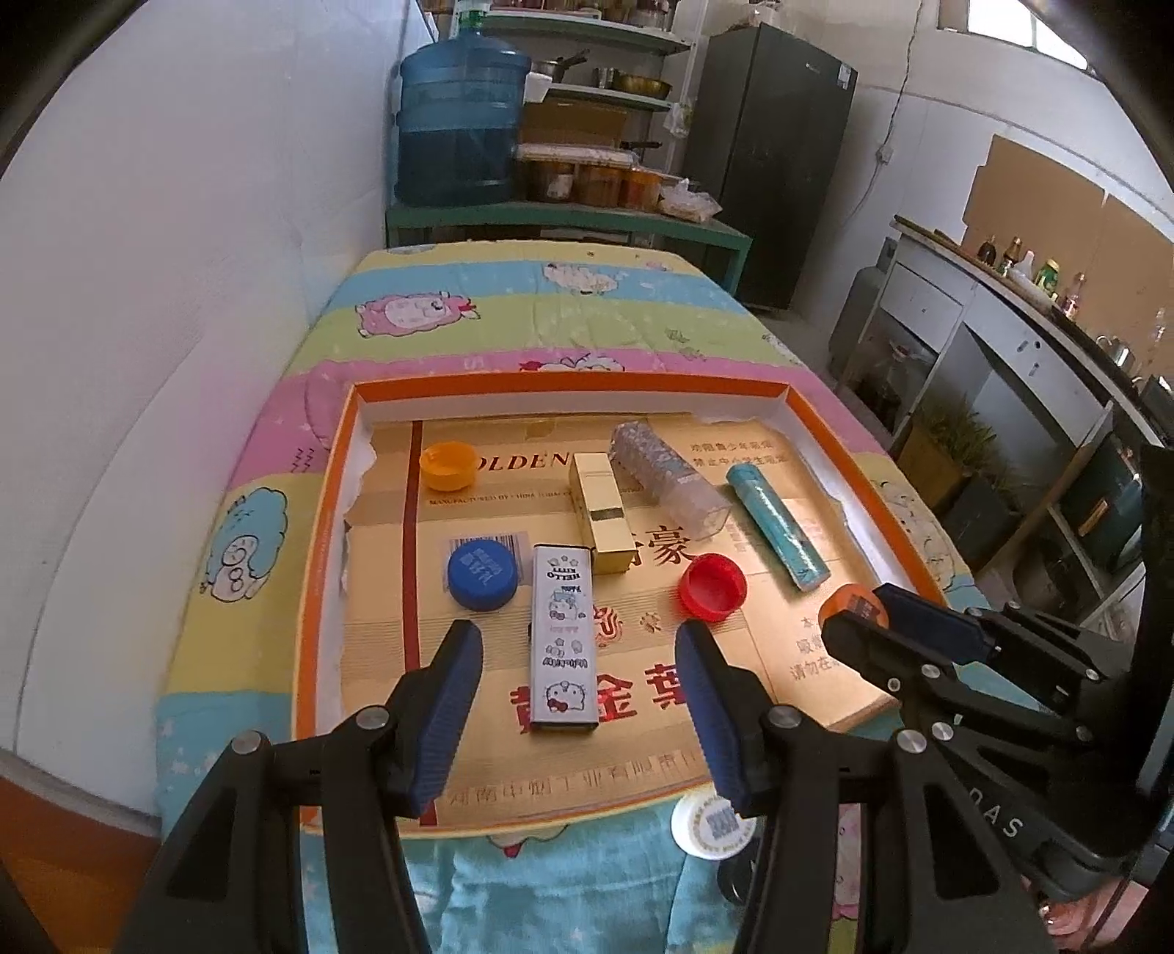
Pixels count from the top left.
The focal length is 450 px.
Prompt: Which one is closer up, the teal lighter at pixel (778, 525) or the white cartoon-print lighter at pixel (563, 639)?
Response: The white cartoon-print lighter.

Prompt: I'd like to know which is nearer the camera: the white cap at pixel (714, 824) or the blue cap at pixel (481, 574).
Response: The white cap.

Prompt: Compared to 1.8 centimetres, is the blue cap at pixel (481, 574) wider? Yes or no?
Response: Yes.

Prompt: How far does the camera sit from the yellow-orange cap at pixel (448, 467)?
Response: ~22 centimetres.

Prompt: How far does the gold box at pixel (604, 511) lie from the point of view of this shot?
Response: ~20 centimetres.

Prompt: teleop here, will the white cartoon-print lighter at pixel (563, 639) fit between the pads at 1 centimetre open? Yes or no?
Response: No.

